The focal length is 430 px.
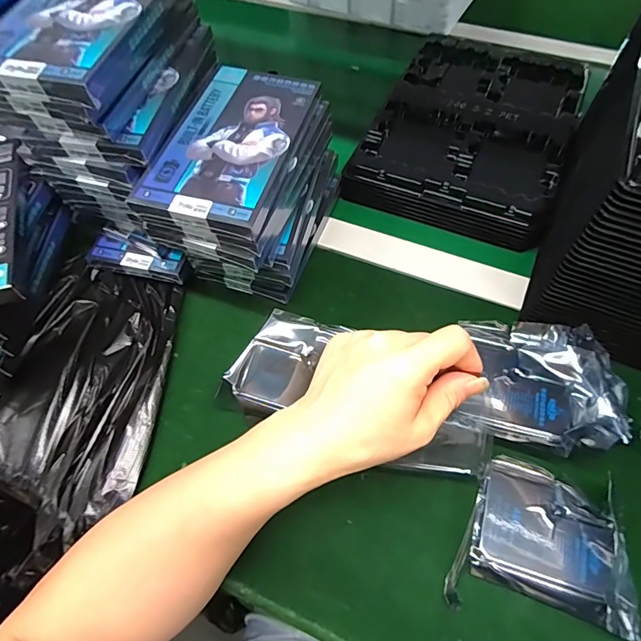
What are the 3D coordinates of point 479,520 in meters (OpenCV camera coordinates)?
(0.116, 0.145, 0.304)

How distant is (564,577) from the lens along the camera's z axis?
0.281 meters

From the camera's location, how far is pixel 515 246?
43.4 centimetres

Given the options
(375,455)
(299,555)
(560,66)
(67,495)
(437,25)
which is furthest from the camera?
(437,25)

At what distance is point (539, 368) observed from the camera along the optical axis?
34.7cm

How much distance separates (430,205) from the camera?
0.450 meters

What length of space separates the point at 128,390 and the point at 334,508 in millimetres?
198

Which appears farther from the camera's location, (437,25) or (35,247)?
(437,25)

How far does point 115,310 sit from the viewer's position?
0.415 m

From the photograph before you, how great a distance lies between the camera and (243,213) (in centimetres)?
29.8

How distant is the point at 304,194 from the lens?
39.4cm

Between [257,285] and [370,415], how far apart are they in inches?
8.62

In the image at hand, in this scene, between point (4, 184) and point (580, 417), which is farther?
point (4, 184)

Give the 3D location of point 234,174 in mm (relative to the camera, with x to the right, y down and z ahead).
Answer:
(-63, -108, 317)

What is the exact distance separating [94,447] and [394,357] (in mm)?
260

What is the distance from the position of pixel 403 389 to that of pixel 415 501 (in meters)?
0.129

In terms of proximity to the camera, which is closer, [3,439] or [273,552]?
[273,552]

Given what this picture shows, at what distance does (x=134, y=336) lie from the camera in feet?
1.323

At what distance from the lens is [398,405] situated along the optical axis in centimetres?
23.3

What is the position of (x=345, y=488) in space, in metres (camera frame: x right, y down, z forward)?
(0.020, 0.128, 0.324)

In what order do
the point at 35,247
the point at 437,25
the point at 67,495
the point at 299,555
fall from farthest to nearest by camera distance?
the point at 437,25 → the point at 35,247 → the point at 67,495 → the point at 299,555

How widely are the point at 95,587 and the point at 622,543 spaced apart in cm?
33.9

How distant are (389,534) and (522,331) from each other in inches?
7.74
